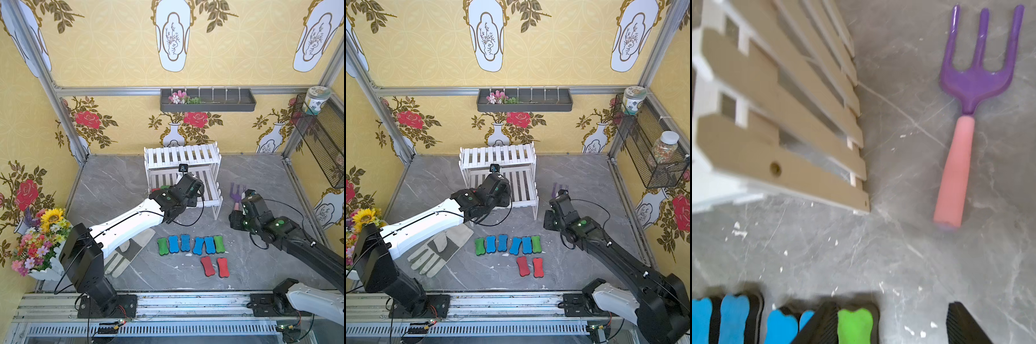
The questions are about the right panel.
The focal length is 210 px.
Aiming the tool tip at the purple garden fork seen at x=972, y=86 without moving forward requires 8.5 centimetres right and 8.0 centimetres up.
The forward offset of the purple garden fork seen at x=972, y=86 from the gripper's fingertips along the tool axis is 17.9 centimetres.
